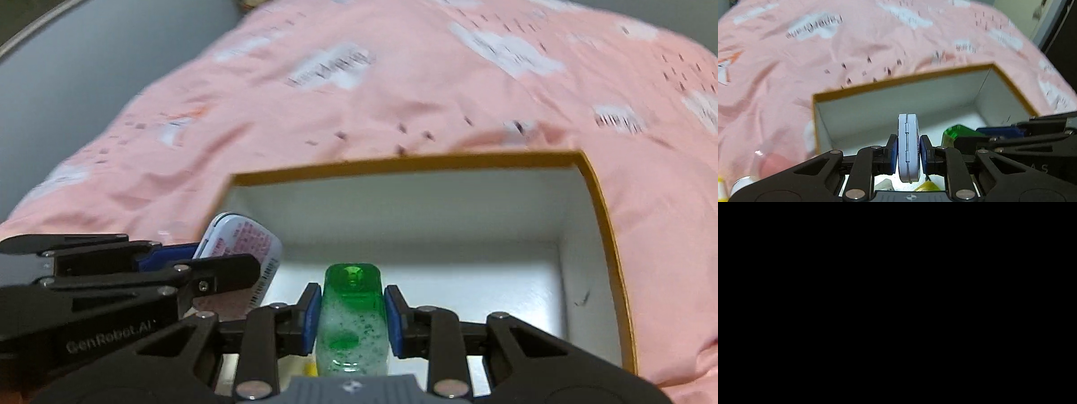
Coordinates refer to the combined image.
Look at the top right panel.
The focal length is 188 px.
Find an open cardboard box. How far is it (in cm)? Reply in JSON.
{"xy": [910, 80], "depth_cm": 25.5}
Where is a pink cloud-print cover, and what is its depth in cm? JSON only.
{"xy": [834, 40], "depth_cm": 44.1}
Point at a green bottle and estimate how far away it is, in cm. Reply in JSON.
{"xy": [957, 131], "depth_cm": 18.1}
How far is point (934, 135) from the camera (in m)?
0.32
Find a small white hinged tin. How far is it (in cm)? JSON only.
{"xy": [907, 145], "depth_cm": 12.2}
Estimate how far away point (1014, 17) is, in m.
1.94
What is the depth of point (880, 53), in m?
0.45
